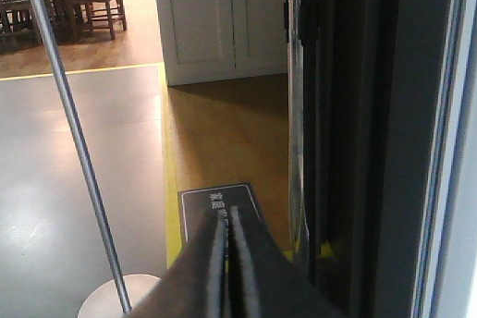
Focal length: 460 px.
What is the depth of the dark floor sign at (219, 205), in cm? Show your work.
True size ≈ 28.8 cm
Endpoints: (182, 216), (254, 196)
Size in pixels = sqrt((254 - 182)^2 + (216 - 196)^2) = 75 px
Depth = focal length * true size / size in pixels = 460 * 28.8 / 75 = 176.6 cm
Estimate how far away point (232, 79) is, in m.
3.077
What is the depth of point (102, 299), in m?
1.292
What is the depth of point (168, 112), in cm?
262.9
